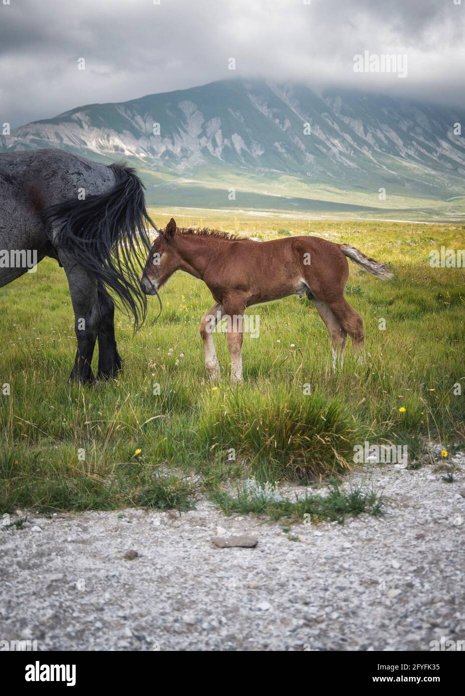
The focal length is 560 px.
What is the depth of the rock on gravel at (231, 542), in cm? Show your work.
Endpoints: (211, 542), (258, 542)
True size: about 32.7 cm
Size in the image = 258 - 211 = 47 px
Depth = focal length * true size / size in the image = 560 * 32.7 / 47 = 389.6 cm
